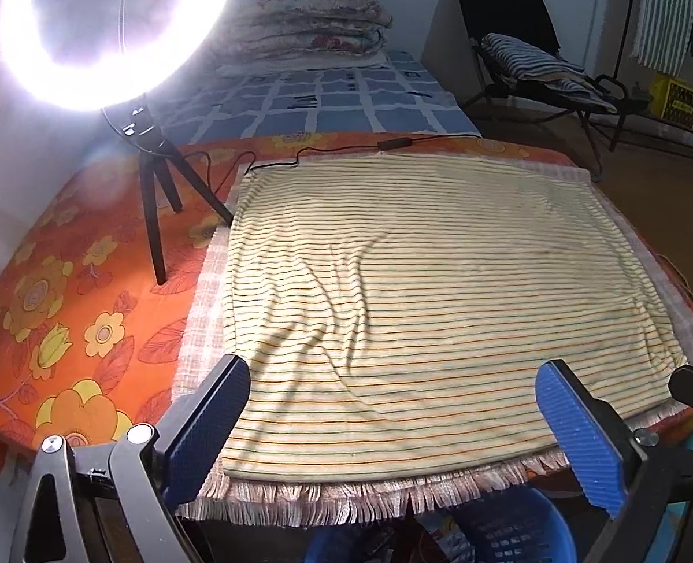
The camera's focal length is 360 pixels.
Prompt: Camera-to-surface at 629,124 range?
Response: About 167.8 centimetres from the camera.

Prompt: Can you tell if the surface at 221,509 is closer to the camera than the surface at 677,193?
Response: yes

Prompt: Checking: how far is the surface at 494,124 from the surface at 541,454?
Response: roughly 171.5 centimetres

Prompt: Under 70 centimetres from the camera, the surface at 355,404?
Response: yes

